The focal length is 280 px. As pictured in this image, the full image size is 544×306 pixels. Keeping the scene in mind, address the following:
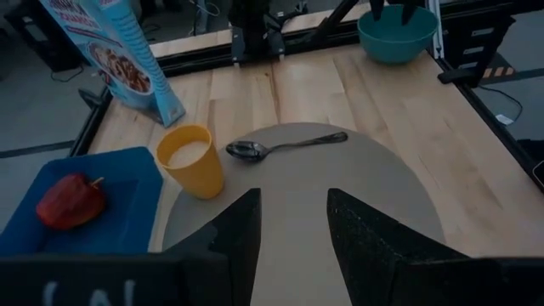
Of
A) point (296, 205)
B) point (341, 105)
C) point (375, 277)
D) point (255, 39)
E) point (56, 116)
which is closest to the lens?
point (375, 277)

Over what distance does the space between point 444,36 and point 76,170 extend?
82.2 centimetres

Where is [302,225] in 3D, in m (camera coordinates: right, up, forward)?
(0.039, -0.097, 0.381)

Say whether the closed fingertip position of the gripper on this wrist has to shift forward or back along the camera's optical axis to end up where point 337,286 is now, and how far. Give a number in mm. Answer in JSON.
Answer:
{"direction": "forward", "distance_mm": 216}

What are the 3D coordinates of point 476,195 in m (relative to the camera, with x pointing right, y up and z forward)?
(0.277, -0.054, 0.372)

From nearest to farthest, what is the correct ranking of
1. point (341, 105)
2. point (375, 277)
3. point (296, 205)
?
1. point (375, 277)
2. point (296, 205)
3. point (341, 105)

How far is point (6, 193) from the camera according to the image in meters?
1.745

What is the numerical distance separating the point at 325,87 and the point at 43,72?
130.66 inches

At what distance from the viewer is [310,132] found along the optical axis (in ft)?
1.605

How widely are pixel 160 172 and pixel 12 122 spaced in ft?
8.670

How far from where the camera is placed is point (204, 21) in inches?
112.05

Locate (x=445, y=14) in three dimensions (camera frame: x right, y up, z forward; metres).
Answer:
(0.402, 0.329, 0.637)

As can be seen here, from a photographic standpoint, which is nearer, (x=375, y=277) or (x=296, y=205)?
(x=375, y=277)

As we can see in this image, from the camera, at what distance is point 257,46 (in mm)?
633

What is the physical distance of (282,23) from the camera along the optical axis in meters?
0.733

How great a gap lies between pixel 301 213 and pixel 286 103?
24.6cm

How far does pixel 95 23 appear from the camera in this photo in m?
0.433

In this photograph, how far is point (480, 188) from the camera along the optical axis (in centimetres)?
37.8

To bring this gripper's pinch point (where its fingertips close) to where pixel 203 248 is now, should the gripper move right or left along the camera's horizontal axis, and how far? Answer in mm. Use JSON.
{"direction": "left", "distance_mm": 26}

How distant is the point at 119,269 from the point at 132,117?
644 millimetres

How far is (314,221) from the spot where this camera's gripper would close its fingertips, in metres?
0.286

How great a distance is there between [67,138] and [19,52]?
6.770 feet

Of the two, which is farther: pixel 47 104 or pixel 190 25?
pixel 190 25

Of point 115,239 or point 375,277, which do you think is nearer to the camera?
point 375,277

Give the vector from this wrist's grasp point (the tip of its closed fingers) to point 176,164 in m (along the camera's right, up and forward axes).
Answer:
(-0.146, 0.007, 0.273)

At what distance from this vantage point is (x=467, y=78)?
0.514 metres

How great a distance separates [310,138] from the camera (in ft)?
1.570
